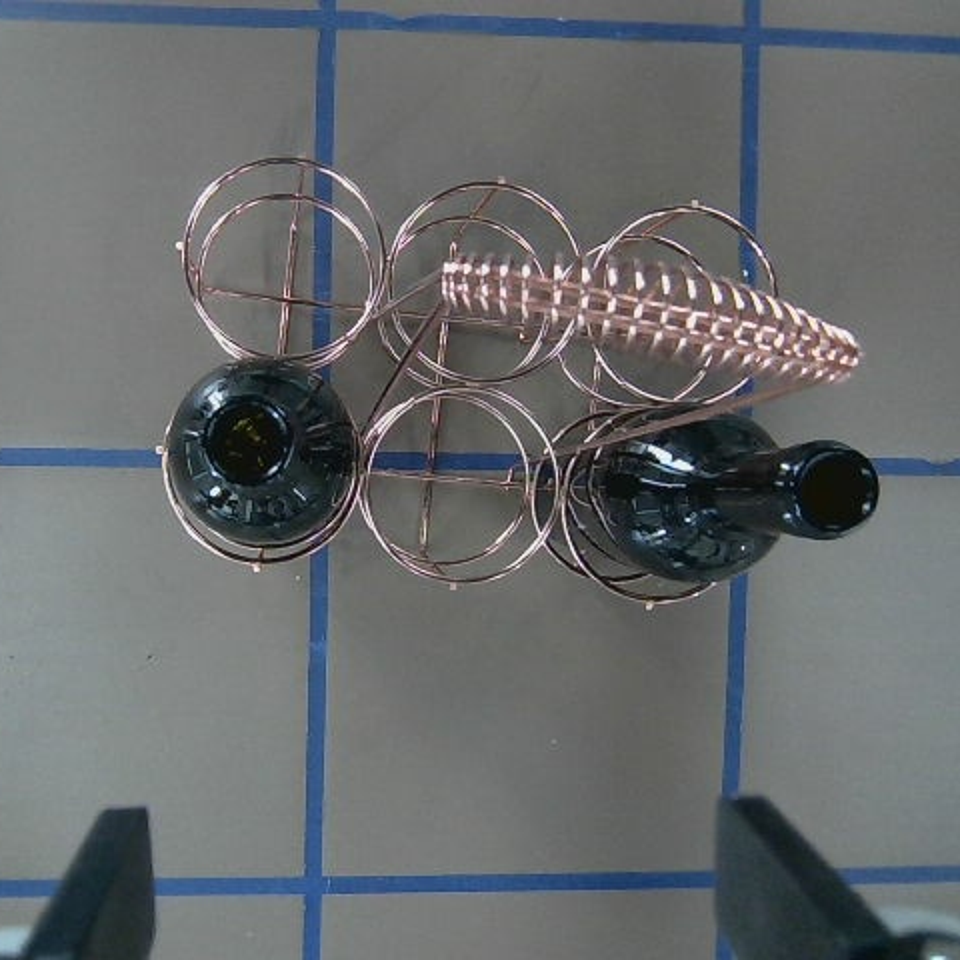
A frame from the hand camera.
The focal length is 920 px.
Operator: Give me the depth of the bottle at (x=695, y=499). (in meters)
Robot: 0.336 meters
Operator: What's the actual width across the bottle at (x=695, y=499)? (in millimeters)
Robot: 56 millimeters
